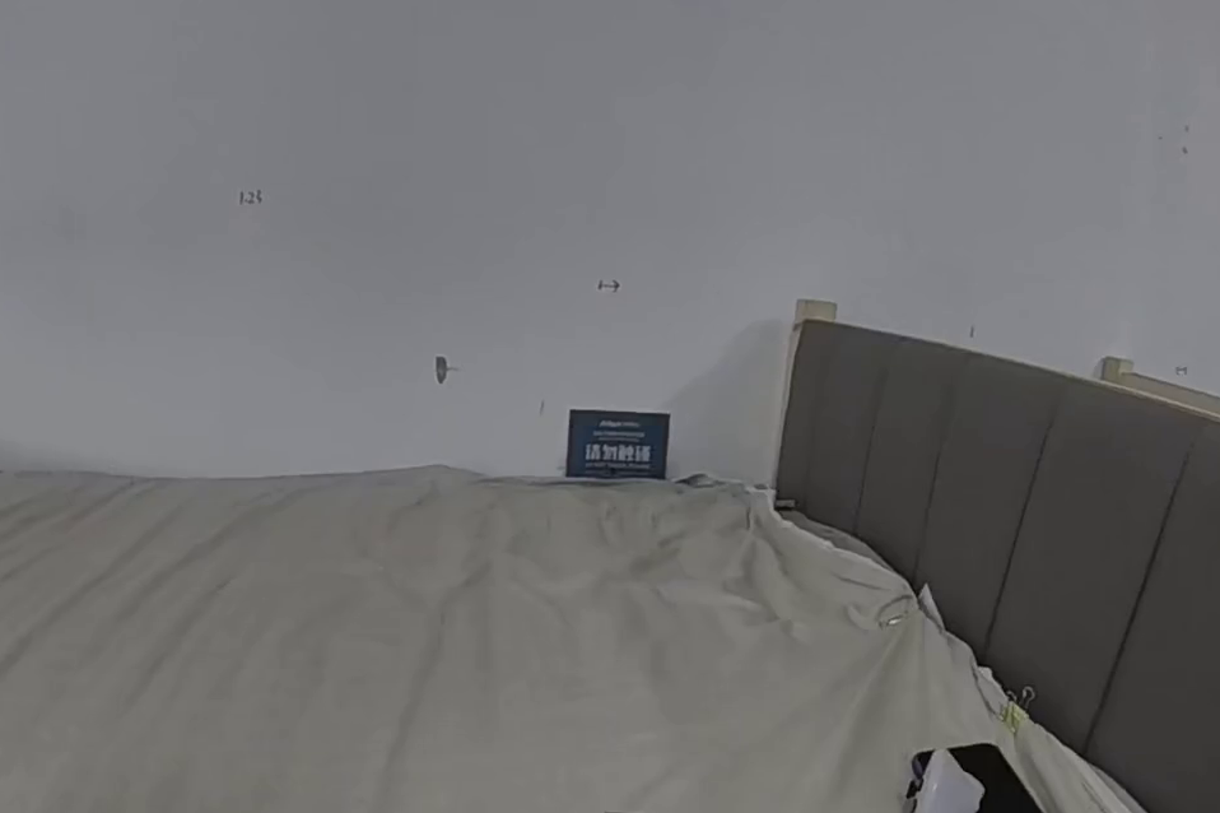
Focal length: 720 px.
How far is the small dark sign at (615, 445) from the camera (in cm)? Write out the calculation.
Real size: about 17.6 cm
Opposite edges: (568, 444), (667, 447)
Apparent size = sqrt((667 - 568)^2 + (447 - 444)^2) = 99 px
Depth = focal length * real size / apparent size = 720 * 17.6 / 99 = 128.0 cm
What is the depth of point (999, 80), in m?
1.150
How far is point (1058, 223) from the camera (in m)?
1.268
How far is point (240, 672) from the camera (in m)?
0.563
